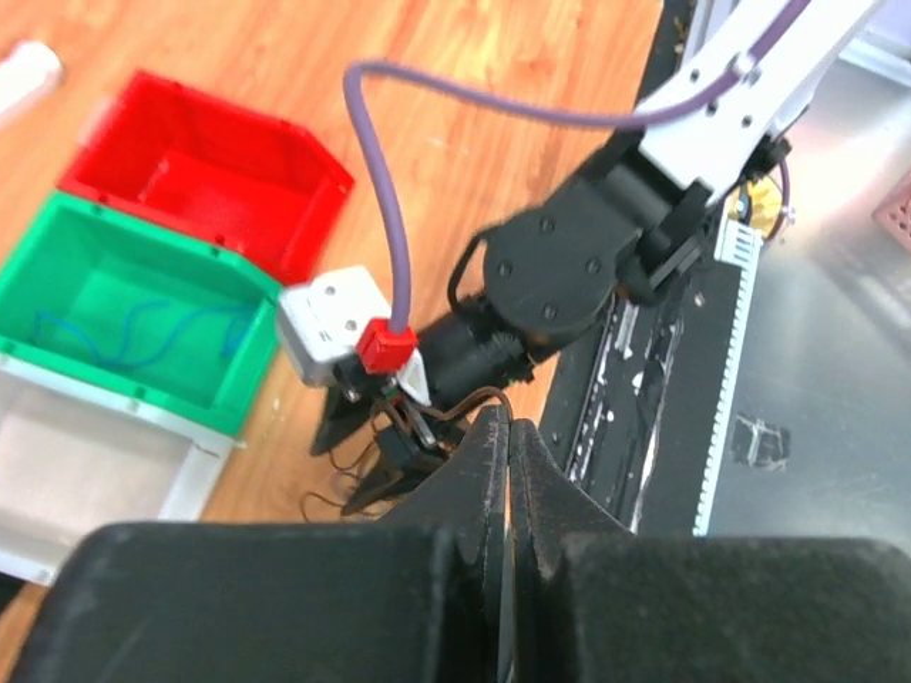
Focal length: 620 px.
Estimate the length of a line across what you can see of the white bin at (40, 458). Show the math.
True span ~ 12.0 cm
Opposite edges: (16, 575), (82, 384)
Span in the image = sqrt((82 - 16)**2 + (575 - 384)**2) = 202 px
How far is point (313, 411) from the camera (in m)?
0.505
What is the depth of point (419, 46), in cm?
63.0
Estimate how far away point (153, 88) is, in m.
0.483
